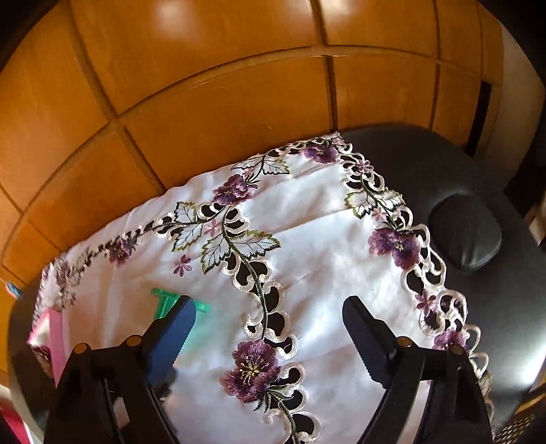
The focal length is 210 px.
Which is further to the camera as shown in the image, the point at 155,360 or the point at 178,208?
the point at 178,208

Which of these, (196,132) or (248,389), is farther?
(196,132)

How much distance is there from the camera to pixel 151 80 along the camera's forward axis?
21.6 cm

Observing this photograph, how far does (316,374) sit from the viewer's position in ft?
0.469

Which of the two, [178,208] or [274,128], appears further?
[274,128]

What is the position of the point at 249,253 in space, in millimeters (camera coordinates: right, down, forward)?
(-20, 16, 226)

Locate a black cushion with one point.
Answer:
[464,235]

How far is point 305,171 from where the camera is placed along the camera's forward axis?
0.281 metres

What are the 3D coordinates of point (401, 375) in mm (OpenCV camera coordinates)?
(45, 46, 49)

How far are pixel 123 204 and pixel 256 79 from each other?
1.161 ft

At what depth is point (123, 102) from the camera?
0.222m

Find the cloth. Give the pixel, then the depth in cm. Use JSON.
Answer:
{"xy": [307, 256], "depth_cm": 20.9}

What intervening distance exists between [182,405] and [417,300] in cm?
24.7

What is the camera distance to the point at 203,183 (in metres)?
0.311

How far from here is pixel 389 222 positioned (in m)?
0.208

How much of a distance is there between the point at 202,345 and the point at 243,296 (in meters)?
0.065

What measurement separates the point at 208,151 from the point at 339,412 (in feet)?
1.361

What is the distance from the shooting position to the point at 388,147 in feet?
0.934

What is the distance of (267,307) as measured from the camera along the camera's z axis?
7.44 inches
